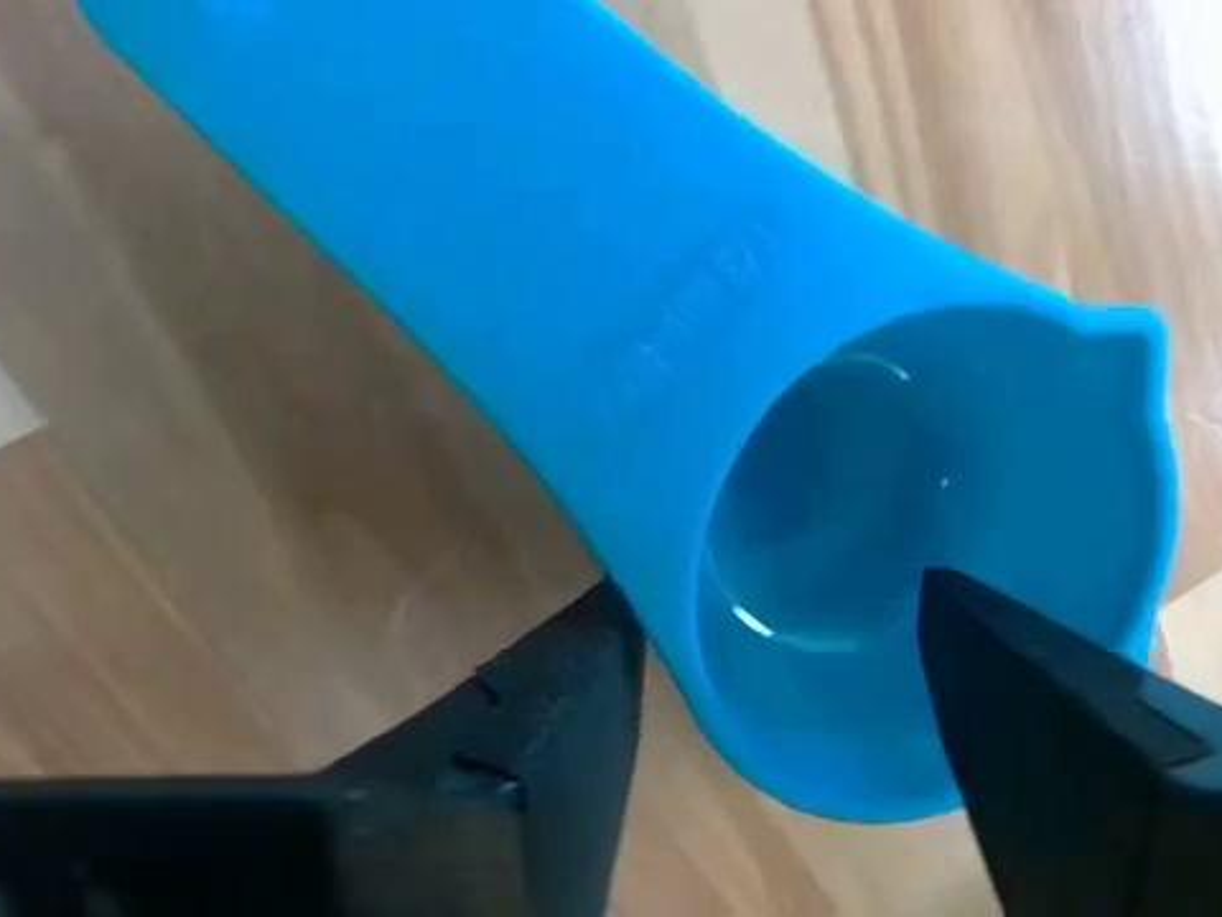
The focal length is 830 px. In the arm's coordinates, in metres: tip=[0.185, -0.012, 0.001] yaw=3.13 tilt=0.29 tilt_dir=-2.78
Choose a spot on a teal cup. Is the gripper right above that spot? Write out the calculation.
Teal cup: at (907, 485)
Spot straight below the gripper: (766, 567)
Error right in the picture ≈ 0.020 m
Error up in the picture ≈ 0.012 m
Picture right, in the arm's axes = (cos(yaw), sin(yaw)) = (cos(3.13), sin(3.13)) = (-1.000, 0.012)
Picture up, in the arm's axes = (-sin(yaw), cos(yaw)) = (-0.012, -1.000)
Move = error right × picture right + error up × picture up = 0.020 × (-1.000, 0.012) + 0.012 × (-0.012, -1.000) = (-0.020, -0.012) m
New position = tip + move = (0.185, -0.012) + (-0.020, -0.012) = (0.165, -0.024) m
Distance to move = √((-0.020)² + (-0.012)²) = 0.023 m
Lined up (within 0.02 m)? 0.023 ≥ 0.02, so no
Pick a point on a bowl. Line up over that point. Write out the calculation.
Bowl: at (854, 510)
Spot straight below the gripper: (766, 567)
Error right in the picture ≈ 0.013 m
Error up in the picture ≈ 0.007 m
Picture right, in the arm's axes = (cos(yaw), sin(yaw)) = (cos(3.13), sin(3.13)) = (-1.000, 0.012)
Picture up, in the arm's axes = (-sin(yaw), cos(yaw)) = (-0.012, -1.000)
Move = error right × picture right + error up × picture up = 0.013 × (-1.000, 0.012) + 0.007 × (-0.012, -1.000) = (-0.013, -0.007) m
New position = tip + move = (0.185, -0.012) + (-0.013, -0.007) = (0.172, -0.019) m
Distance to move = √((-0.013)² + (-0.007)²) = 0.015 m
Lined up already (within 0.02 m)? 0.015 < 0.02, so yes
